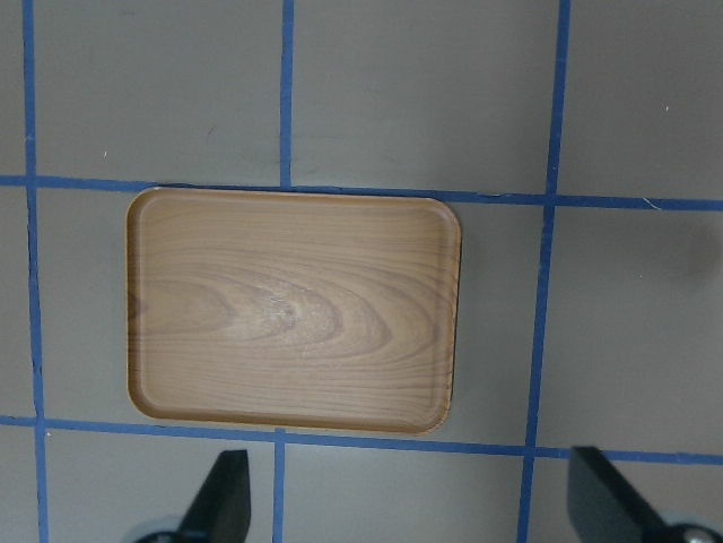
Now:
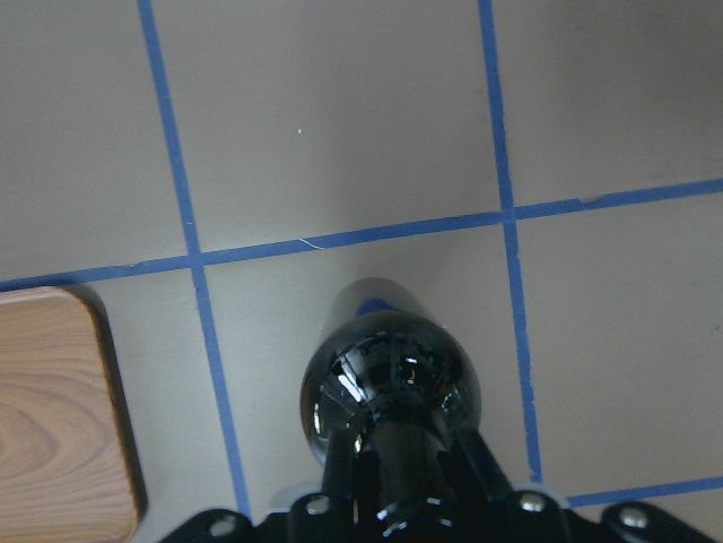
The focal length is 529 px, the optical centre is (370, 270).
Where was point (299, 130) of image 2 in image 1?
[667, 107]
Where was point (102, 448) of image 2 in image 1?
[427, 345]
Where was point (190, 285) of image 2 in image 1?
[539, 219]
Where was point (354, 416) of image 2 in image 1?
out of view
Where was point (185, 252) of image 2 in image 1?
[543, 192]
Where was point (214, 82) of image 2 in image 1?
[606, 54]
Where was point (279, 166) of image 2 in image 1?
[641, 134]
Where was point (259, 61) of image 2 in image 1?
[648, 44]
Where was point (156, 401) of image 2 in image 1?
[483, 313]
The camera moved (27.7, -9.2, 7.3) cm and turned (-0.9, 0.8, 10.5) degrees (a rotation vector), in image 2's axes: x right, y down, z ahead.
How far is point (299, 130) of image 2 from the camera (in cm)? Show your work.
In image 1: (667, 107)
Lens distortion: small
Corrected for the turn = (667, 107) rotated by (0.9, -0.8, -10.5) degrees = (624, 48)
Parallax in x = 624 − 299 = 325 px
Pixels from centre = 624 − 370 = 254 px
Depth = (focal length × move right − pixels from centre × move ahead) / parallax = (529 × 27.7 − 254 × 7.3) / 325 = (14653.3 − 1854.2) / 325 = 12799.1 / 325 = 39.4 cm
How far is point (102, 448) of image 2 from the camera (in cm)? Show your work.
In image 1: (427, 345)
Lens distortion: small
Corrected for the turn = (427, 345) rotated by (0.9, -0.8, -10.5) degrees = (431, 326)
Parallax in x = 431 − 102 = 329 px
Pixels from centre = 431 − 370 = 61 px
Depth = (focal length × move right − pixels from centre × move ahead) / parallax = (529 × 27.7 − 61 × 7.3) / 329 = (14653.3 − 445.3) / 329 = 14208 / 329 = 43.2 cm
